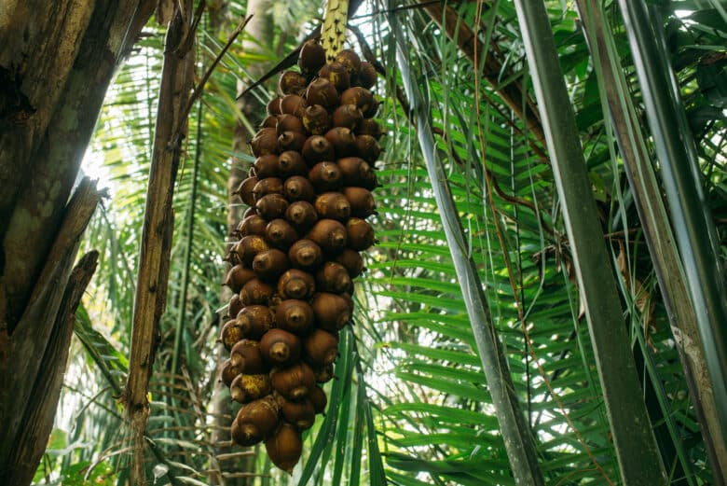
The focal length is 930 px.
Q: Would you say the babassu fruit bunch is behind the point at [638, 174], depth-wise, from the camera's view? Reply YES or NO.
A: YES
Q: how far away is the brown palm fruit near [284, 447] from the camera in this shot
A: 166 centimeters
Q: Find the depth of the point at [337, 90].
A: 198 centimeters
